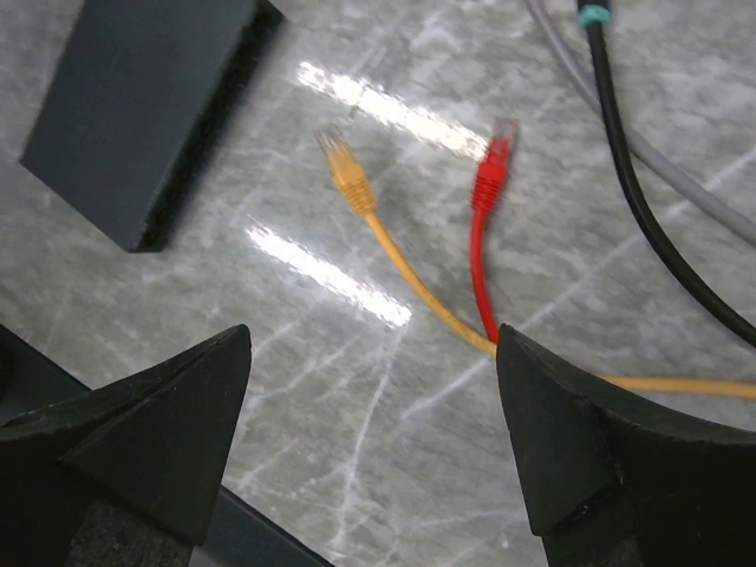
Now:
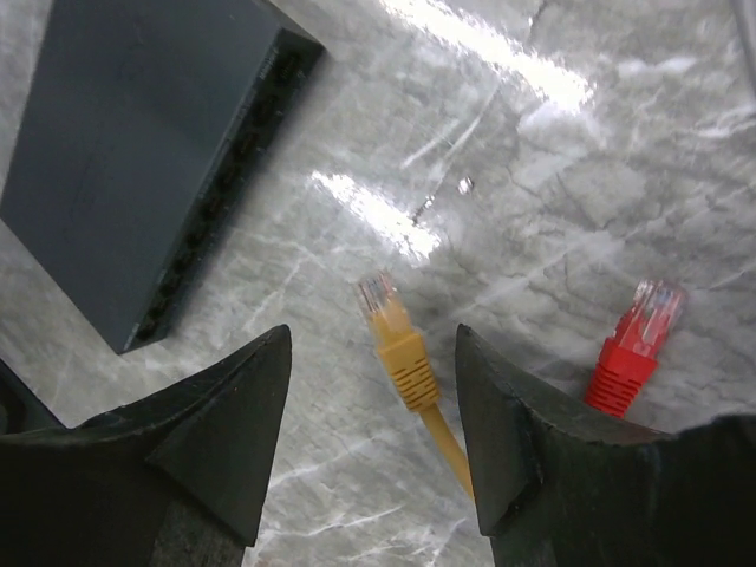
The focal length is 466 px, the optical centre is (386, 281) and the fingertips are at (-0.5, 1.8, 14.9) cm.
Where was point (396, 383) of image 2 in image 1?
[346, 197]
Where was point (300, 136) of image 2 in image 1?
[269, 75]
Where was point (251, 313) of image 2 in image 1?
[235, 211]
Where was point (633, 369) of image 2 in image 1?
[494, 174]
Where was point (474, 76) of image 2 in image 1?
[380, 20]
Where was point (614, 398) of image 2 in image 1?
[486, 194]
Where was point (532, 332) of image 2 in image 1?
[433, 174]
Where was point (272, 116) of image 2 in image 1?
[250, 60]
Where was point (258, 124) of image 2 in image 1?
[241, 63]
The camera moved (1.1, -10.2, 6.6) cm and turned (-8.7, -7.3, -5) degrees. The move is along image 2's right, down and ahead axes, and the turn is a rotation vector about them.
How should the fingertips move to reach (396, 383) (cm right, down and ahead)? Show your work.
Same point in image 1: (346, 197)
Lens distortion: small
With the camera's turn undone = (346, 197) rotated by (8.7, 7.3, 5) degrees = (416, 121)
Shift in y = 121 - 383 = -262 px
Pixels from centre = 121 - 281 = -160 px
Depth = (focal length · move down - pixels from centre · move ahead) / shift = (466 · (-10.2) - (-160) · 6.6) / (-262) = (-4753.2 - (-1056)) / (-262) = -3697.2 / (-262) = 14.1 cm
Right of the camera = (x - centre x) · depth / focal length = (396 - 386) · 14.1 / 466 = 0.3 cm
Down from the camera = (y - centre y) · depth / focal length = (383 - 281) · 14.1 / 466 = 3.1 cm
Offset = (right, down, depth) - fingertips = (0.3, 3.1, 14.1) - (-0.5, 1.8, 14.9) = (0.8, 1.3, -0.8) cm
Would the fingertips close on that exact spot? yes
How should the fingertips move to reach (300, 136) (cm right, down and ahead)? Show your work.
Same point in image 1: (269, 75)
Lens distortion: small
With the camera's turn undone = (269, 75) rotated by (8.7, 7.3, 5) degrees = (346, -18)
Shift in y = -18 - 136 = -154 px
Pixels from centre = -18 - 281 = -299 px
Depth = (focal length · move down - pixels from centre · move ahead) / shift = (466 · (-10.2) - (-299) · 6.6) / (-154) = (-4753.2 - (-1973.4)) / (-154) = -2779.8 / (-154) = 18.1 cm
Right of the camera = (x - centre x) · depth / focal length = (300 - 386) · 18.1 / 466 = -3.3 cm
Down from the camera = (y - centre y) · depth / focal length = (136 - 281) · 18.1 / 466 = -5.6 cm
Offset = (right, down, depth) - fingertips = (-3.3, -5.6, 18.1) - (-0.5, 1.8, 14.9) = (-2.8, -7.4, 3.2) cm
Would the fingertips close on that exact spot? no
